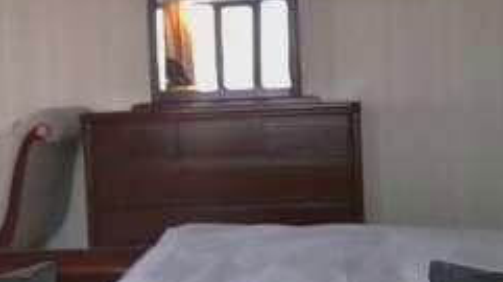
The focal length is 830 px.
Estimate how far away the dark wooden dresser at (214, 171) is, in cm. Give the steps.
Real size ≈ 113.1 cm
Opposite edges: (87, 180), (360, 162)
Size in the image = √((360 − 87)² + (180 − 162)²) = 274 px
Distance = focal length × real size / size in the image = 830 × 113.1 / 274 = 342.6 cm
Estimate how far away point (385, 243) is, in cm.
163.5
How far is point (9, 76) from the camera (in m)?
3.972
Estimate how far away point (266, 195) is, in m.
3.367
